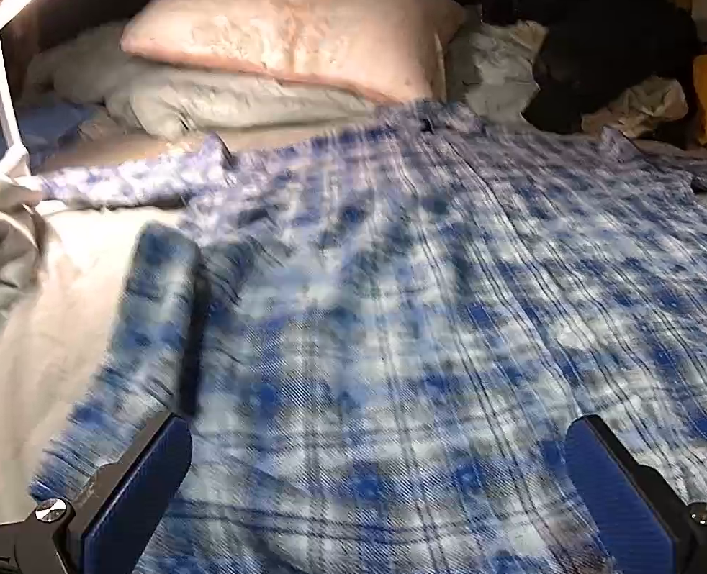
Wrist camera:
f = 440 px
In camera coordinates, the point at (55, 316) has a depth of 281 millimeters.
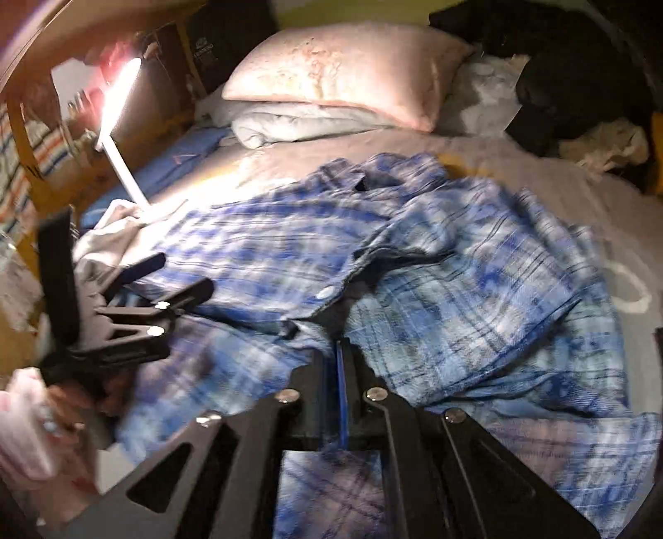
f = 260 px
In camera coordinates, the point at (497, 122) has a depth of 380 millimeters.
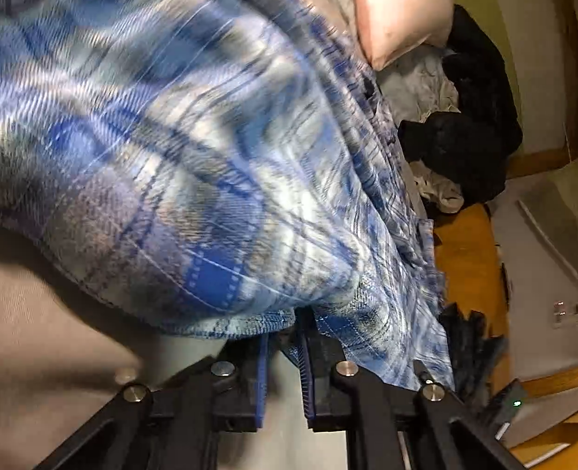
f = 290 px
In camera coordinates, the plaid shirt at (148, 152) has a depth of 58 millimeters.
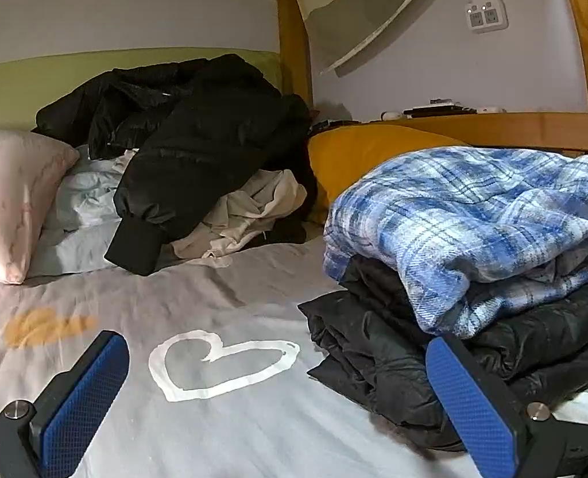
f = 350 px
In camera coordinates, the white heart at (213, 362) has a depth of 292 millimeters.
